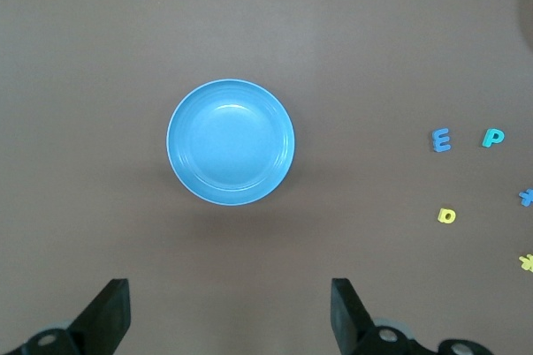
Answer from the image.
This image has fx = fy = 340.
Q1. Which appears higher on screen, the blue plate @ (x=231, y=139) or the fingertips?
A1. The blue plate @ (x=231, y=139).

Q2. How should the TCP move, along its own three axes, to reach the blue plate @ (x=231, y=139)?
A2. Left by 2.5 cm; up by 5.5 cm; forward by 38.9 cm.

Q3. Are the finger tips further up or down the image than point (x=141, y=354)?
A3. Up.

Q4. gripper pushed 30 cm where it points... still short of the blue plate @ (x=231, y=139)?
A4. Yes.

